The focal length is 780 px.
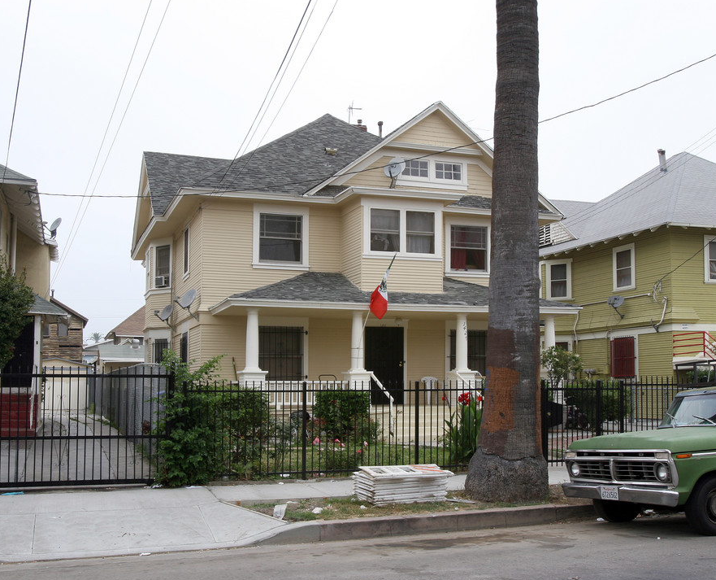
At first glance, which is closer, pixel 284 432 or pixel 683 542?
pixel 683 542

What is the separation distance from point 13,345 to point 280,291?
6.73 metres

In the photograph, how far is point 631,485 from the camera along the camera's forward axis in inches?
351

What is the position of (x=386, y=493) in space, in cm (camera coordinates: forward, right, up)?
(1009, 37, -264)

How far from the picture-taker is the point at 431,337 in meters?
23.0

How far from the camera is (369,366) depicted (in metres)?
22.2

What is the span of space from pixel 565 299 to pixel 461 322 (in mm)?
11245

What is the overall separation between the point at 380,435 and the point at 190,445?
5896mm

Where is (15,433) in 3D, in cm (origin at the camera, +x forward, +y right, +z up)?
(1707, -754, -316)

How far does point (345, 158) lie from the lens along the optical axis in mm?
24357

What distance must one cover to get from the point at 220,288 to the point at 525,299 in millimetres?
12001

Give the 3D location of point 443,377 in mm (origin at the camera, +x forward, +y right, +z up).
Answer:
(22797, 2507, -2579)

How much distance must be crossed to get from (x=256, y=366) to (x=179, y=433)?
26.0 ft

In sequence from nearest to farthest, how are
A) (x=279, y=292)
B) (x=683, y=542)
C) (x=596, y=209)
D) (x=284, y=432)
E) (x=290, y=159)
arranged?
(x=683, y=542)
(x=284, y=432)
(x=279, y=292)
(x=290, y=159)
(x=596, y=209)

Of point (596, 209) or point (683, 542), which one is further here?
point (596, 209)

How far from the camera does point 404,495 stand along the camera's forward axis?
1023 centimetres

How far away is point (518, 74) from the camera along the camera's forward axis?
10.9m

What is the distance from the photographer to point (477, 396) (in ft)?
45.5

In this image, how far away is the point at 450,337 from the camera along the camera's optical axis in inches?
910

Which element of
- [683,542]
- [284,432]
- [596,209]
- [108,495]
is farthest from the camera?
[596,209]

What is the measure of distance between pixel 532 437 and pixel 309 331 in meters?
11.8

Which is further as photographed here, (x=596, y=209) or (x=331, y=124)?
(x=596, y=209)

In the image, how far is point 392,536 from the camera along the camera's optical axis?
30.3 ft
